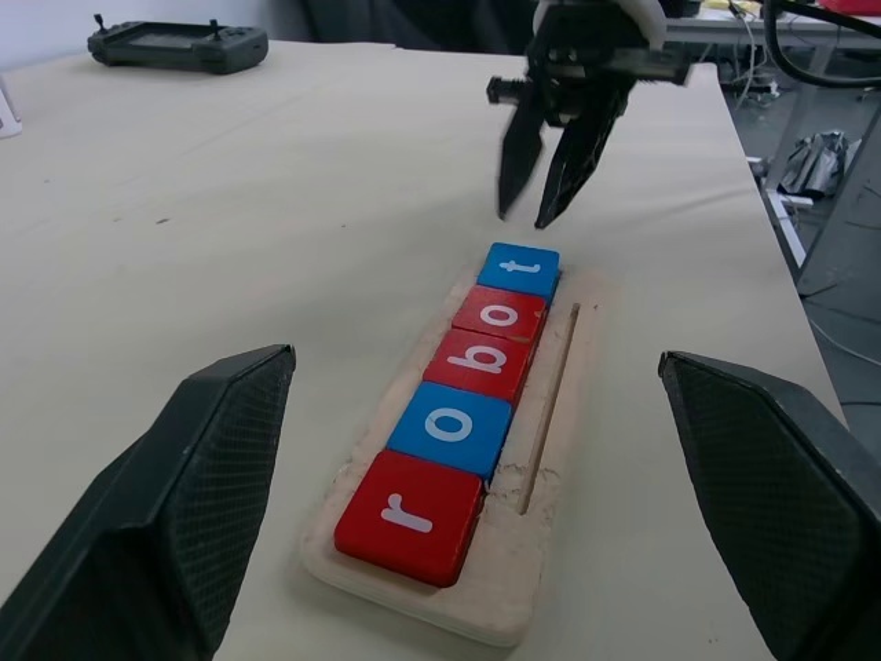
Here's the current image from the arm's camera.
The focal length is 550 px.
Query: Does the blue block at (454, 427) measure narrower than 20 millimetres?
Result: no
Query: Is the red block at (408, 519) over 49 millimetres across?
Result: no
Query: In the camera's frame, what displacement brings the red block at (408, 519) to where the blue block at (454, 427) is? Give left/right, up/down and forward/back. [millimetres]
Result: 14 to the right, 21 up, 27 forward
